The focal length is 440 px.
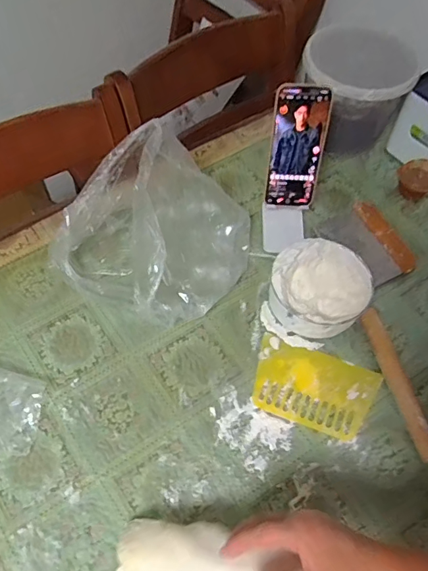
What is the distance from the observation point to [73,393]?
582mm

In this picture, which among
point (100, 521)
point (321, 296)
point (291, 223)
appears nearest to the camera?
point (100, 521)

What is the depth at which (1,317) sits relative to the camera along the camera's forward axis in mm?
647

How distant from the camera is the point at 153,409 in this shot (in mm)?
576

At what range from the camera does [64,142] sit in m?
0.785

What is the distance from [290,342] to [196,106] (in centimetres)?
84.3

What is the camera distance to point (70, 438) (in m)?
0.546

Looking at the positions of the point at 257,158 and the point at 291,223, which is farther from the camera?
the point at 257,158

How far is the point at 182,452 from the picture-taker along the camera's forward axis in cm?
54.3

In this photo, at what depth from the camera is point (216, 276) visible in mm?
674

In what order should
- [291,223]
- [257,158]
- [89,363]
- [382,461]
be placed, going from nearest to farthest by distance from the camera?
[382,461] → [89,363] → [291,223] → [257,158]

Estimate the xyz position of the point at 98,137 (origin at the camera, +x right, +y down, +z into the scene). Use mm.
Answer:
(-197, -236, 806)

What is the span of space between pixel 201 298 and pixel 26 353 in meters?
0.261

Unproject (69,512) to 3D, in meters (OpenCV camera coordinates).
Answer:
(-0.176, 0.276, 0.489)

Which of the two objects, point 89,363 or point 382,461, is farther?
point 89,363

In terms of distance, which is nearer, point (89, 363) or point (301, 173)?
point (89, 363)

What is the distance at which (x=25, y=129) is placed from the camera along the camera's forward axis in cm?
74.7

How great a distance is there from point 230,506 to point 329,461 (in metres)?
0.141

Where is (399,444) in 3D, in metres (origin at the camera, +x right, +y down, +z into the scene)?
(0.247, 0.214, 0.574)

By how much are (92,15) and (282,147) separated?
1177mm

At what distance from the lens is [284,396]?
1.947 feet

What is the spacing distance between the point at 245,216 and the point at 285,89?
16.7 centimetres

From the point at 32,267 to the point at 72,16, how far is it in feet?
3.922
